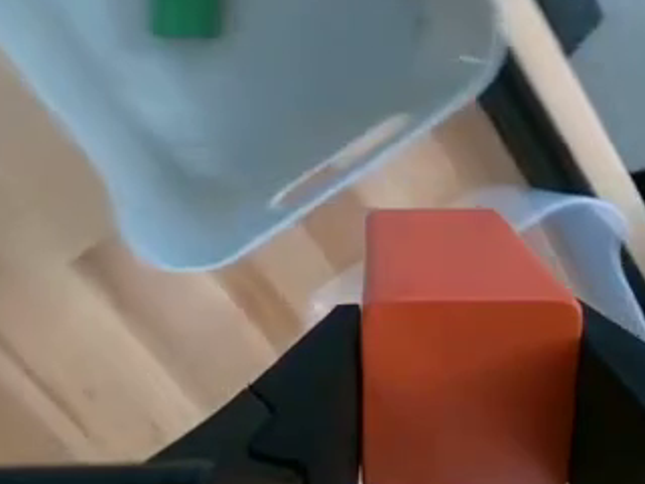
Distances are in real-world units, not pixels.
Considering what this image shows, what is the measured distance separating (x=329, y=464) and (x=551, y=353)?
0.108 ft

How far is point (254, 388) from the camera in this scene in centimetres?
7.7

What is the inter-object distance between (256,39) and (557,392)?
0.219 m

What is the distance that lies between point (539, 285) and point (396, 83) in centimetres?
19.3

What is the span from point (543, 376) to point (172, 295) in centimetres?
23.2

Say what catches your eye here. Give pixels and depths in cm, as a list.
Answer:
- orange-red block [464,347]: 8.8 cm

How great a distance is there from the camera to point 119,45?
0.266 meters

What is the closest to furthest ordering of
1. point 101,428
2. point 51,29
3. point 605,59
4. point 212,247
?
point 212,247
point 51,29
point 101,428
point 605,59

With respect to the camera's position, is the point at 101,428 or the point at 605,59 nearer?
the point at 101,428

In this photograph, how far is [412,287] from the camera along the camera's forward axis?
0.092 meters

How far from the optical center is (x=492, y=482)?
0.302ft

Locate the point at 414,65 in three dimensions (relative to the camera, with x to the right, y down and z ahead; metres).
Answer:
(0.038, -0.073, 0.266)

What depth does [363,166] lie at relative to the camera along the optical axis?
0.697 ft

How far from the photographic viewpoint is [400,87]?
267 mm

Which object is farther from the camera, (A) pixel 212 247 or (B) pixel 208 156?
(B) pixel 208 156

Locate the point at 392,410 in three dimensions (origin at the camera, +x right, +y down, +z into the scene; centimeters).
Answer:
(1.0, 2.3, 9.0)

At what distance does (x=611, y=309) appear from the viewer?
29.1 cm

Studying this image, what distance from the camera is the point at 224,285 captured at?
30.0 centimetres
